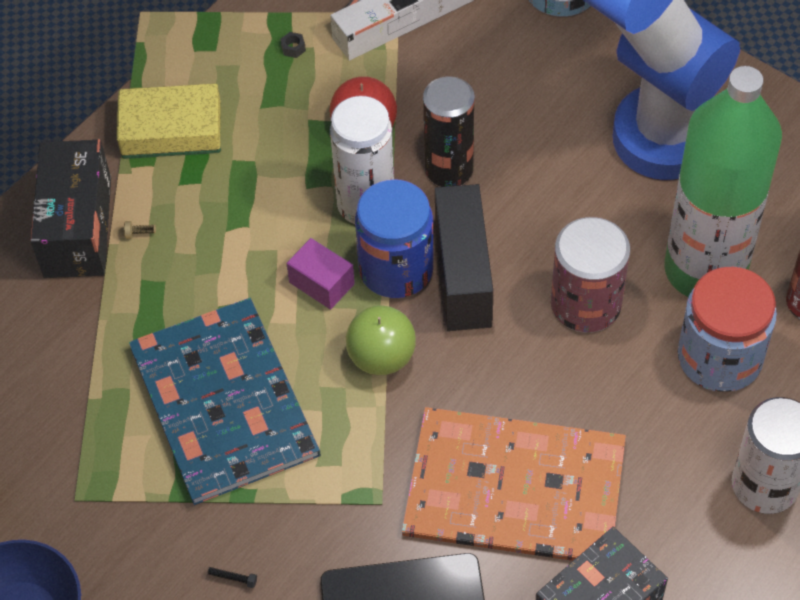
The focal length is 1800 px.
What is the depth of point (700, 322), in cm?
173.8
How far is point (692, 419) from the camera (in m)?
1.799
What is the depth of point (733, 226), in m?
1.756
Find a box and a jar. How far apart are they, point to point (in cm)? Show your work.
Box: pixel (71, 209), depth ≈ 186.7 cm
Jar: pixel (727, 329), depth ≈ 172.6 cm
Difference in the image plane ≈ 66.7 cm
Depth difference = 186.7 − 172.6 = 14.1 cm
Distance = √(difference in the image plane² + depth difference²) = √(66.7² + 14.1²) = 68.2 cm
